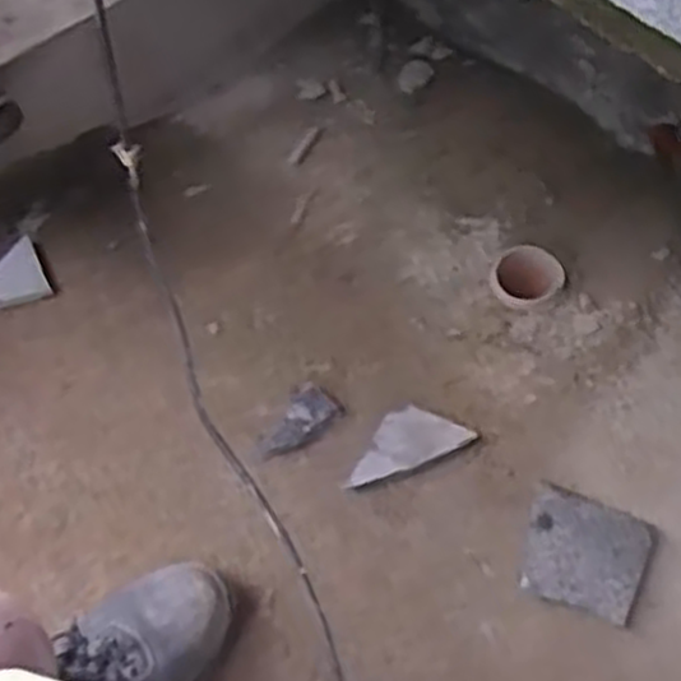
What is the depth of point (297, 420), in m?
0.991
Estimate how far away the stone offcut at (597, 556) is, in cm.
91.3
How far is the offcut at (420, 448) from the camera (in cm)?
98.5
